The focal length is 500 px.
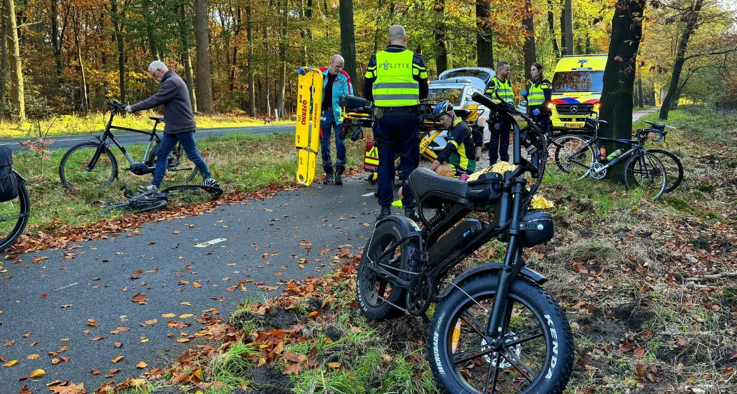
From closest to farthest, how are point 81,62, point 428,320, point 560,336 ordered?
point 560,336
point 428,320
point 81,62

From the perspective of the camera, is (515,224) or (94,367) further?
(94,367)

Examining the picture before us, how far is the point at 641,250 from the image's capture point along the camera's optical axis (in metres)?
5.07

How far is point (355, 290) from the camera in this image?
4.55 m

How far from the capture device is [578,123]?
17469mm

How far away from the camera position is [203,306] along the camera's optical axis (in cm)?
441

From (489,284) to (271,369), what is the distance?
5.28 ft

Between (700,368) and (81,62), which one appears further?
(81,62)

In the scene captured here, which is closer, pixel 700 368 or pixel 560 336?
pixel 560 336

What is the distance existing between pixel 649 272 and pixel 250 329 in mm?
3585

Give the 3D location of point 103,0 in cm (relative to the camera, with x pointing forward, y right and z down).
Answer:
(3062, -1610, -1192)

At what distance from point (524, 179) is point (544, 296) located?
599 millimetres

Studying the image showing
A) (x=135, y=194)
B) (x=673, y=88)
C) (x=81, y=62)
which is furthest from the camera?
(x=81, y=62)

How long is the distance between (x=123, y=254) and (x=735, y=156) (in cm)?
1252

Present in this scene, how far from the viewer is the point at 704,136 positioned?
18.5 metres

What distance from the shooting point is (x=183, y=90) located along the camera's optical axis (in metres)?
8.34

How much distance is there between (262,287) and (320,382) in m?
1.90

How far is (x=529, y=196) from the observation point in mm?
2598

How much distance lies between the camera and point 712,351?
3.25 m

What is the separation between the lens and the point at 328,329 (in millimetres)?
3799

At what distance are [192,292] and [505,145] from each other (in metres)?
7.49

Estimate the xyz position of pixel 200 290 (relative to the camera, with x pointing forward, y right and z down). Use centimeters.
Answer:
(479, -160, 89)

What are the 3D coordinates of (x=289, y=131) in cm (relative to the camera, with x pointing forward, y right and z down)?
(1938, -303, -251)
